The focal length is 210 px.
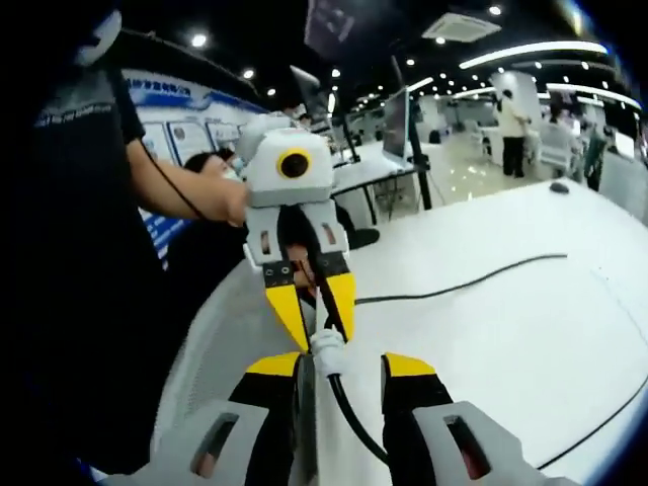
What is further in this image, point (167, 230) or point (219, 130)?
point (219, 130)

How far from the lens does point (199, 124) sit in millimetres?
1605

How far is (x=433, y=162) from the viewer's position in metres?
1.727

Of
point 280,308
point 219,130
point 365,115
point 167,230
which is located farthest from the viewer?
point 365,115

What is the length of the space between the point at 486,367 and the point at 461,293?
0.479 feet

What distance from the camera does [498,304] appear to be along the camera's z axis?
0.859 feet

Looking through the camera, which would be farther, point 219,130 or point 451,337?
point 219,130

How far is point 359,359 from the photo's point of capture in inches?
11.12

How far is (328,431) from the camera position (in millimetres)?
197

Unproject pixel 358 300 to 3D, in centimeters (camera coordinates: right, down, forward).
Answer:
(4.7, 8.9, 39.0)

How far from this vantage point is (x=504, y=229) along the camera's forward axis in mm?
405

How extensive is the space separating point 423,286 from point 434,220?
0.267 meters

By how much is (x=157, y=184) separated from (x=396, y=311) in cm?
46.2

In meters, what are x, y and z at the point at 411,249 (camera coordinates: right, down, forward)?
(0.179, -0.006, 0.470)

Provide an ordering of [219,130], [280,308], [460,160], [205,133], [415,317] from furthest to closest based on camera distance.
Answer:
[460,160] > [219,130] > [205,133] > [415,317] > [280,308]

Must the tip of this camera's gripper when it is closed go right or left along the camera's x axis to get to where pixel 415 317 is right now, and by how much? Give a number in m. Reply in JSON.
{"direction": "right", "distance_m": 0.127}

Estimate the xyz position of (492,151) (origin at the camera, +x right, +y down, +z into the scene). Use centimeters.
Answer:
(302.2, -192.0, 290.6)

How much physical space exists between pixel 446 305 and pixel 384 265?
0.567 ft

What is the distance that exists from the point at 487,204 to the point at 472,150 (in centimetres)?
449.0

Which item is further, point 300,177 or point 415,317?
point 415,317

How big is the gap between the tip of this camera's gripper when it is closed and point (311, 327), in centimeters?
26.6

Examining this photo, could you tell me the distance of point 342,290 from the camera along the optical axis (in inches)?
6.47

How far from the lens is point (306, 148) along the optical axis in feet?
0.458

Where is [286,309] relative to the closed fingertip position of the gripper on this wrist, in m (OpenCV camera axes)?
(-0.038, -0.021, 0.022)

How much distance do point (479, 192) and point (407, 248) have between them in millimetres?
2684

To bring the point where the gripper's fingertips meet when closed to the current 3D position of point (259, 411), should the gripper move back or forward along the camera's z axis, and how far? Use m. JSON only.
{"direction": "back", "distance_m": 0.073}

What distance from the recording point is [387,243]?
52.7cm
